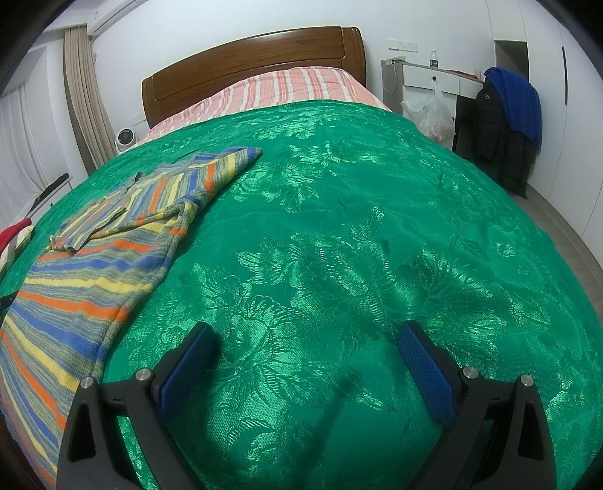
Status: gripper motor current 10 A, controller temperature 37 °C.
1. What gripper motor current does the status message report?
10 A
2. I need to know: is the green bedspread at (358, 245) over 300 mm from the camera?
no
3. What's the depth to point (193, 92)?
about 1393 mm
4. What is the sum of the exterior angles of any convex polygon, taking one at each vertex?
360 degrees
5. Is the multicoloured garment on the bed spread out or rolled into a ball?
Spread out
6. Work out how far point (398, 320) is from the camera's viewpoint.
about 106 mm
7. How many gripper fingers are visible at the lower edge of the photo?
There are two gripper fingers visible.
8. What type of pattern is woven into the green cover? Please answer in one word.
Floral
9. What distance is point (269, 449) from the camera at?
about 67 mm
